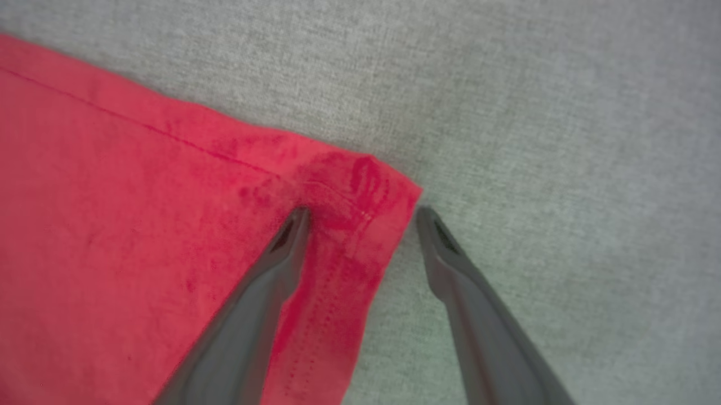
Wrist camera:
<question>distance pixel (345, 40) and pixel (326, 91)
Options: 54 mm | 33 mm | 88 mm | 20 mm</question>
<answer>20 mm</answer>
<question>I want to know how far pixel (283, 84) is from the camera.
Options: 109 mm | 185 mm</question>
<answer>109 mm</answer>
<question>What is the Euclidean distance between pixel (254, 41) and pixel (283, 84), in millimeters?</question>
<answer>20 mm.</answer>
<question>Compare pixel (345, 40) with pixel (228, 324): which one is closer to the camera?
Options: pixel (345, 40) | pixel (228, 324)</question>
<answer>pixel (228, 324)</answer>
